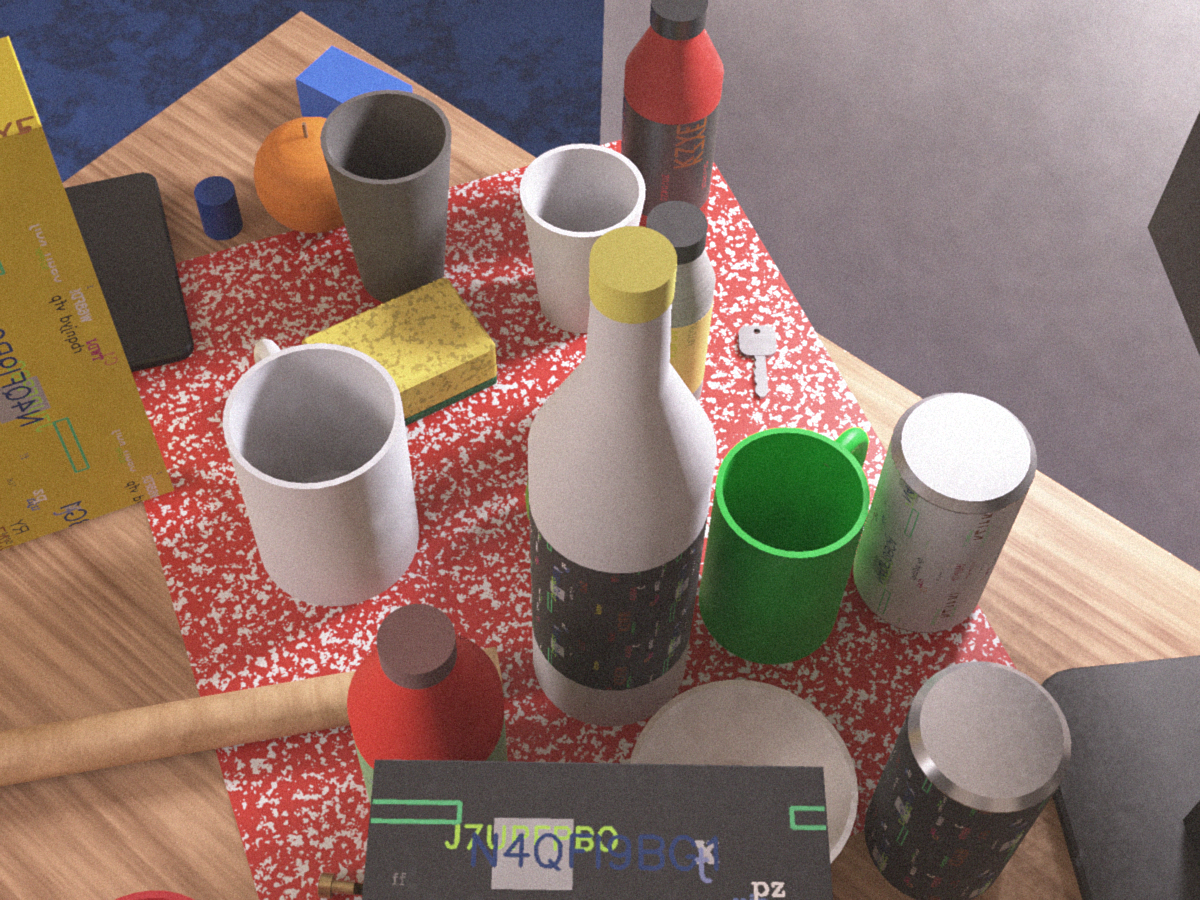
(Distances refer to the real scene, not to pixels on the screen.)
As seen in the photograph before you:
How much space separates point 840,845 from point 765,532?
17.9 centimetres

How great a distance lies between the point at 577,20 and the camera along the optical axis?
6.629ft

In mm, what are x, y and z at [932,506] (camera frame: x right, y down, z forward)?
(148, 25, 722)

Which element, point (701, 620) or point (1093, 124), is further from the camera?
point (1093, 124)

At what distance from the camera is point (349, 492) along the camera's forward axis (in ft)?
2.421

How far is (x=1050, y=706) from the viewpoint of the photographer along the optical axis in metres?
0.662

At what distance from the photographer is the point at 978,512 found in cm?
71.8

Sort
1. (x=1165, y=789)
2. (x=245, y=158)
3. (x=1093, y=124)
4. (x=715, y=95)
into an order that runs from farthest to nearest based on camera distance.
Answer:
(x=1093, y=124) → (x=245, y=158) → (x=715, y=95) → (x=1165, y=789)

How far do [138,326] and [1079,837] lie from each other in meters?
0.560

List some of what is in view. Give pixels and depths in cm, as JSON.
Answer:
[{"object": "mug", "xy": [318, 440], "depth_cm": 83.3}, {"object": "cylinder", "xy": [218, 208], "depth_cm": 92.9}]

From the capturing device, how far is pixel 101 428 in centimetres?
79.0

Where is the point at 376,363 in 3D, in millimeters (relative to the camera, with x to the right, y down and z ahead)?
(-106, -41, 767)

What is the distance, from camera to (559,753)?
2.548 feet

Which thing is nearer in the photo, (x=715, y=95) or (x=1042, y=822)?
(x=1042, y=822)

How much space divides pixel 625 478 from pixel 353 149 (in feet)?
1.139

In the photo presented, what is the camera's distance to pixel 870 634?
81.6cm

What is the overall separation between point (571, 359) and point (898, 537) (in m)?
0.235

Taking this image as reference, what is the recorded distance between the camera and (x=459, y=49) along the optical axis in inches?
78.23
